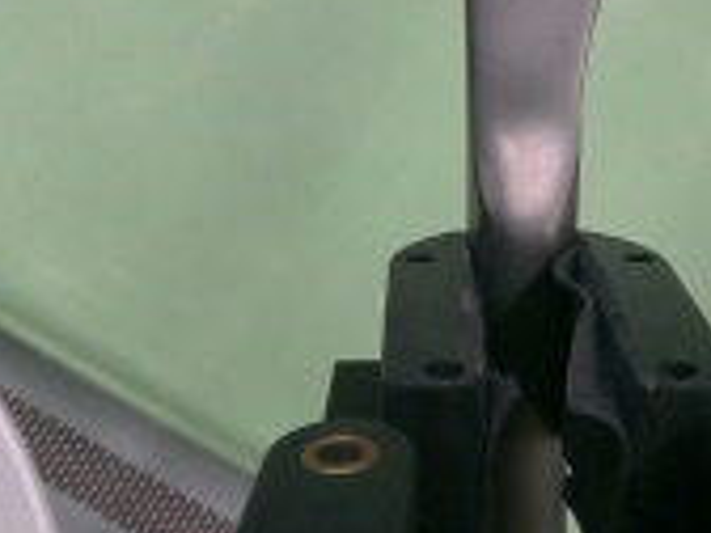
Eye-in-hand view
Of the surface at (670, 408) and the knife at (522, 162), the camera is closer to the surface at (670, 408).
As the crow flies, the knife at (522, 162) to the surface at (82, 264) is 5 inches.
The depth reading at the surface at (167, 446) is 7 inches.
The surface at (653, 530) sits 3 inches from the camera.
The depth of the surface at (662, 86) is 9 inches.
